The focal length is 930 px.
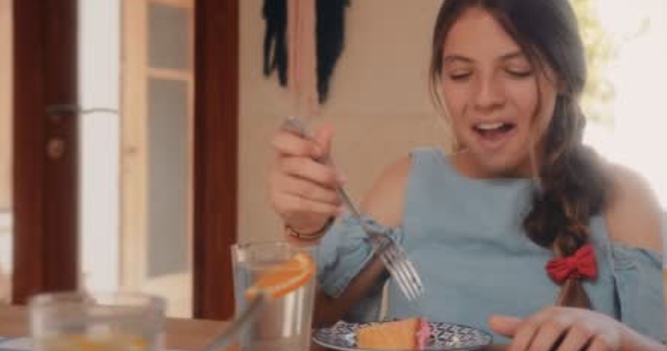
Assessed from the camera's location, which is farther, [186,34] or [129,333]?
[186,34]

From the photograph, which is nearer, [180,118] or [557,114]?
[557,114]

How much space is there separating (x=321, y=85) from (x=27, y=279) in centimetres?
131

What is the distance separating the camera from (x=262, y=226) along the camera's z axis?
3012mm

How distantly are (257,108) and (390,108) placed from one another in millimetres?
461

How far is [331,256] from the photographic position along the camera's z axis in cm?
142

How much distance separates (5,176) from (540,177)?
3.32 m

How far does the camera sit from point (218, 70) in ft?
9.99

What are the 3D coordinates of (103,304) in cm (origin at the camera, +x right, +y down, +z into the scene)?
(-17, 9, 67)

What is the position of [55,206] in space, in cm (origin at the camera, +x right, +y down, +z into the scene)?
(-100, 11, 338)

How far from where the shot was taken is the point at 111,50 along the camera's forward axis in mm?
5135

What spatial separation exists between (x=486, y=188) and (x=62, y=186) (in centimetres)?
212

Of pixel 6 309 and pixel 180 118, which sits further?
pixel 180 118

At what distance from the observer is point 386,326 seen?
102cm

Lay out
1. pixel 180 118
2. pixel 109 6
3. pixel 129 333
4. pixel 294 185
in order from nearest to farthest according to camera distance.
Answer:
pixel 129 333, pixel 294 185, pixel 109 6, pixel 180 118

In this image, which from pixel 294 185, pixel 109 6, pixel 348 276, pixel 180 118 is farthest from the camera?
pixel 180 118

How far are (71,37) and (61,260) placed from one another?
2.66ft

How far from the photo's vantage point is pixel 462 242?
1.63m

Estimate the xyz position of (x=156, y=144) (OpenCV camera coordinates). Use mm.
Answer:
(-1123, -197, 5951)

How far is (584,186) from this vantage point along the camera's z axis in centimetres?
160

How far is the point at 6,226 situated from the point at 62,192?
1.15m

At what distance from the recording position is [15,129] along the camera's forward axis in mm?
3315

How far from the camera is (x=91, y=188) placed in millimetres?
5122
